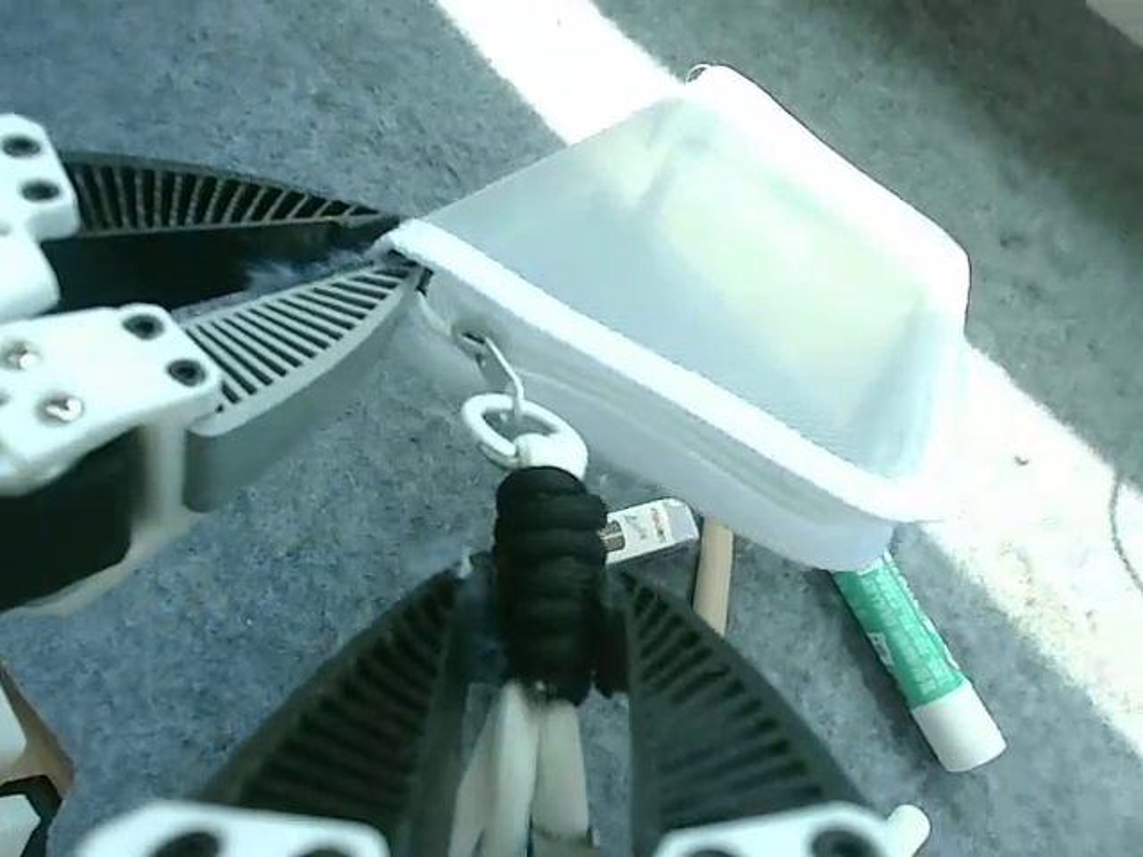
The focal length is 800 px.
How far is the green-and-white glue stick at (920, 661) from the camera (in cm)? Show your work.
True size ≈ 1.8 cm
Endpoints: (895, 677), (945, 646)
Size in pixels = sqrt((945 - 895)^2 + (677 - 646)^2) = 59 px
Depth = focal length * true size / size in pixels = 800 * 1.8 / 59 = 24.4 cm
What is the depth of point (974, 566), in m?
0.28
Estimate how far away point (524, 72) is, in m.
0.33
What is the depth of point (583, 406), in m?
0.16
